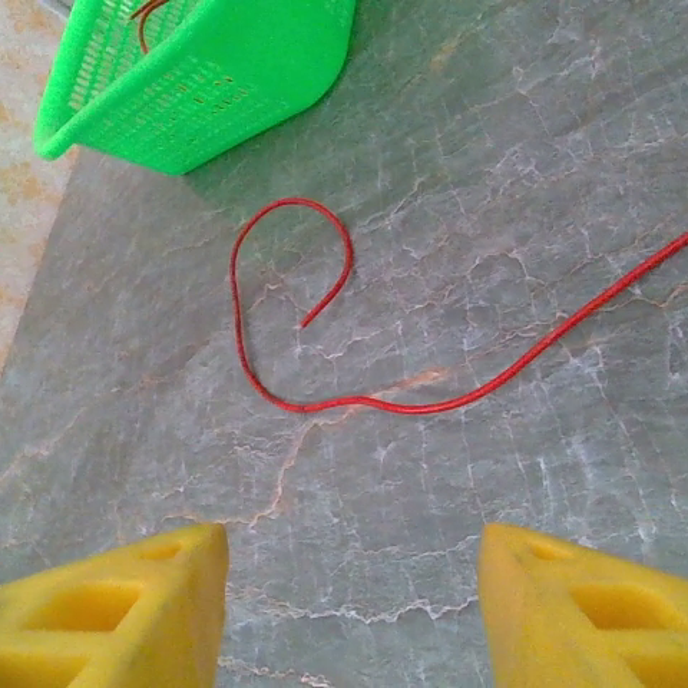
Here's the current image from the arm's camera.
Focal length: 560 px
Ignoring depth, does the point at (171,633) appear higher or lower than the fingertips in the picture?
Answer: The point at (171,633) is lower in the picture.
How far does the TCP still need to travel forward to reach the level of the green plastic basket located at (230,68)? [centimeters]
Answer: 26.1 centimeters or so.
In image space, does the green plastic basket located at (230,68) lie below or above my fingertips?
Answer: In the image, the green plastic basket located at (230,68) is above the fingertips.
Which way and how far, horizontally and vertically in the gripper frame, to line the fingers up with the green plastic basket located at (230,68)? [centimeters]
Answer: Shift 6.6 centimeters left and 7.3 centimeters up.
